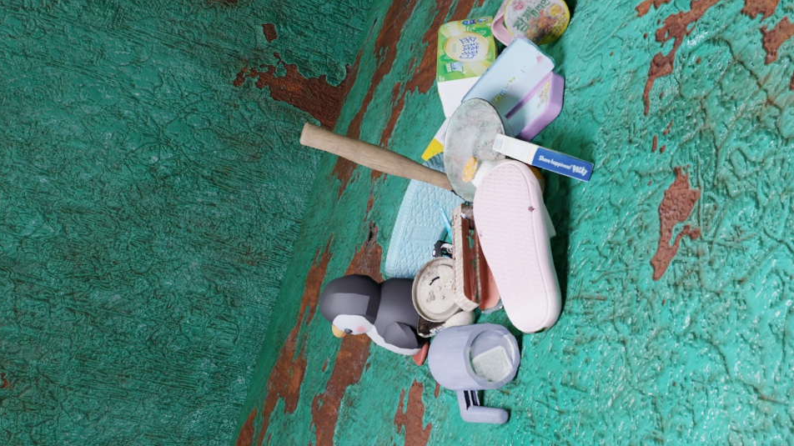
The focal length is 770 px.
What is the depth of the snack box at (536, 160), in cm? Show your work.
Edge pixels: (493, 142), (591, 174)
True size: about 13.3 cm
Apparent size = sqrt((591 - 493)^2 + (174 - 142)^2) = 103 px
Distance = focal length * true size / apparent size = 770 * 13.3 / 103 = 99.4 cm
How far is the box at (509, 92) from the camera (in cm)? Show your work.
Edge pixels: (462, 102), (563, 79)
True size: about 15.9 cm
Apparent size = sqrt((563 - 462)^2 + (102 - 79)^2) = 104 px
Distance = focal length * true size / apparent size = 770 * 15.9 / 104 = 117.7 cm
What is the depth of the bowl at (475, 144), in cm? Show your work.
Edge pixels: (472, 98), (472, 201)
True size: about 15.6 cm
Apparent size = 201 - 98 = 103 px
Distance = focal length * true size / apparent size = 770 * 15.6 / 103 = 116.6 cm
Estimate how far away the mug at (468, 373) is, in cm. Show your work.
Edge pixels: (474, 324), (474, 422)
True size: about 12.4 cm
Apparent size = 422 - 324 = 98 px
Distance = focal length * true size / apparent size = 770 * 12.4 / 98 = 97.4 cm
